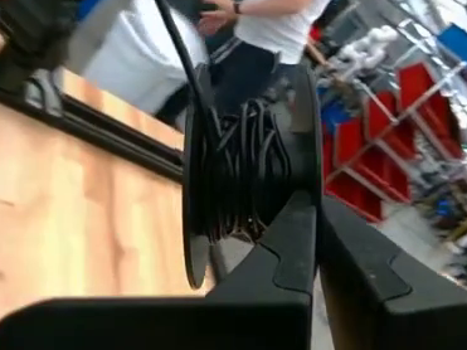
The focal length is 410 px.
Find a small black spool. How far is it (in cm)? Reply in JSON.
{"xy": [268, 166], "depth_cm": 11.9}
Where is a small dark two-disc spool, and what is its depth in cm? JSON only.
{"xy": [198, 217], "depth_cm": 12.0}
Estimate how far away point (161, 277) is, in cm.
57.6
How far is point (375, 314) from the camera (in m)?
0.061
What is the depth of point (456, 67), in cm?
303.2
